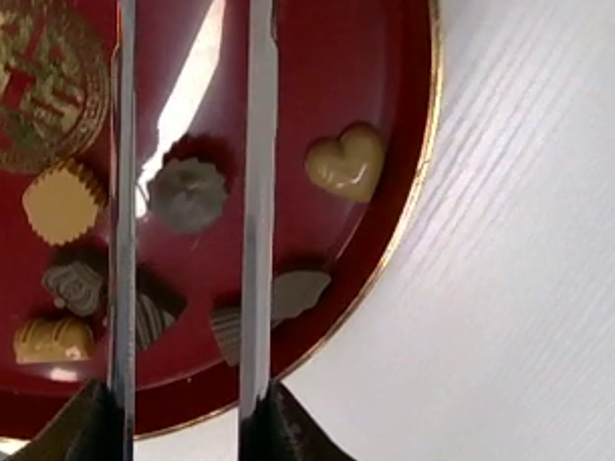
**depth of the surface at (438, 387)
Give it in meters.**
0.343 m.

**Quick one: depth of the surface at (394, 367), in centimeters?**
34.0 cm.

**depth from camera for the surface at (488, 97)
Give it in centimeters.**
29.9 cm.

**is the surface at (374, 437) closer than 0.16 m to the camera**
No.

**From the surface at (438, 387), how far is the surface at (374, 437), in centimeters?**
3.7 cm.

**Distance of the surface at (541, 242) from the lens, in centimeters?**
31.9 cm.

